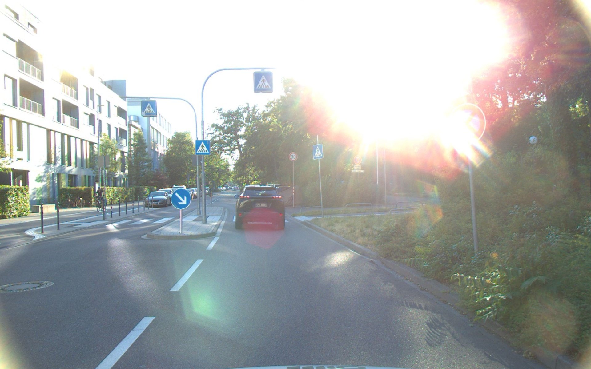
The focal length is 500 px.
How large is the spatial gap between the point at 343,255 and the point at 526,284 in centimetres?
584

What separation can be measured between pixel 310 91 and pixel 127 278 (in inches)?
1248

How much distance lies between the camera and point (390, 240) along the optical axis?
10538 millimetres

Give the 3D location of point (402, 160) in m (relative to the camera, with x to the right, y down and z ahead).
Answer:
(12.50, -2.47, 60.86)

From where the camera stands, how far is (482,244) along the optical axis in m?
7.94

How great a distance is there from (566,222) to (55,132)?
47.3 metres

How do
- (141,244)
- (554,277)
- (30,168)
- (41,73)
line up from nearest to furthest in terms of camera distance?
(554,277) < (141,244) < (30,168) < (41,73)

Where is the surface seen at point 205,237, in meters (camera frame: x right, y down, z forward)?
(-2.78, 1.55, 14.50)

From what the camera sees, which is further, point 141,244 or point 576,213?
point 141,244

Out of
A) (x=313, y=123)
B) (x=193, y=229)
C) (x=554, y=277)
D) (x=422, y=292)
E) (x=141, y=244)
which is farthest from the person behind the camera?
(x=313, y=123)

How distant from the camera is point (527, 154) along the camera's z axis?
43.1 feet

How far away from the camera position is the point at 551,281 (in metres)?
4.46

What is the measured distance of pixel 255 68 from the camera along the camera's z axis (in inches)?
813

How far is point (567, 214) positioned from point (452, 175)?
533 centimetres

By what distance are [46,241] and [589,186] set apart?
46.8ft

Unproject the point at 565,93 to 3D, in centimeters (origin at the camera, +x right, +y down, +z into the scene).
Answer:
(577, -182, 1080)

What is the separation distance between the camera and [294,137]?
137 ft

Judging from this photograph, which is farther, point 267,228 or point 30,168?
point 30,168

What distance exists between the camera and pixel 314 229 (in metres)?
17.4

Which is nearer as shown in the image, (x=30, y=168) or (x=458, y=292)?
(x=458, y=292)

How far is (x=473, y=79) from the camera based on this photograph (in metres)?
37.6

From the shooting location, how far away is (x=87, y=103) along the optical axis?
186 feet

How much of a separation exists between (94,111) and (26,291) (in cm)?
5661
